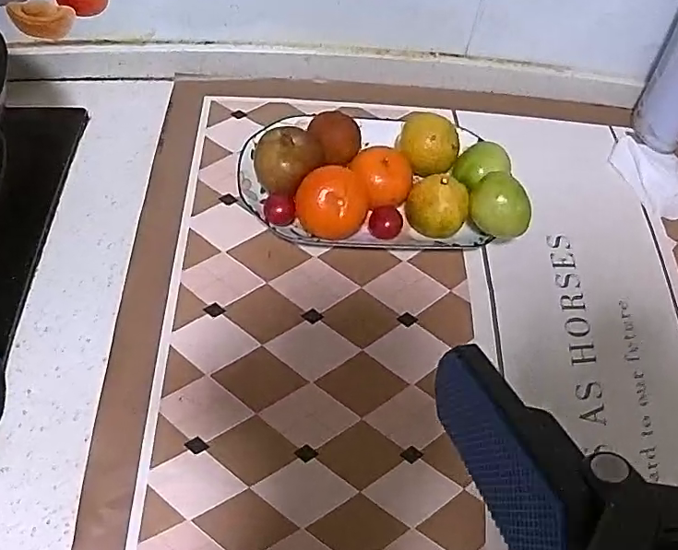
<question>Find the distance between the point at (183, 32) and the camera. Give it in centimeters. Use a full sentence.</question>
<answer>The distance from the camera to the point at (183, 32) is 57.0 cm.</answer>
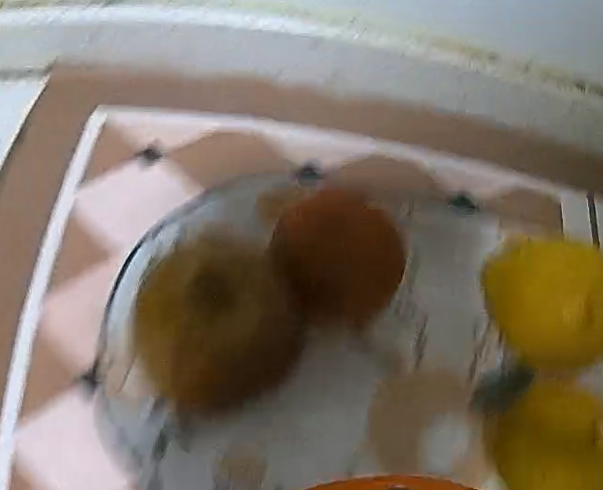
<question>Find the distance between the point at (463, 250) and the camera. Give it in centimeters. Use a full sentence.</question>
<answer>The distance from the camera to the point at (463, 250) is 28.6 cm.</answer>
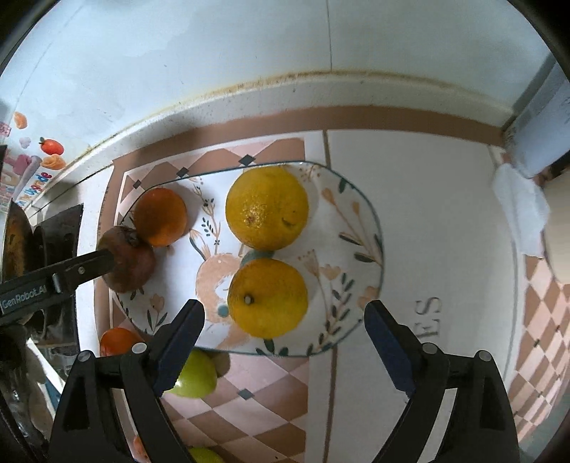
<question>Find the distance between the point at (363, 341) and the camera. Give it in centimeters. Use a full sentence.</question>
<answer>The distance from the camera to the point at (363, 341) is 16.8 cm.</answer>
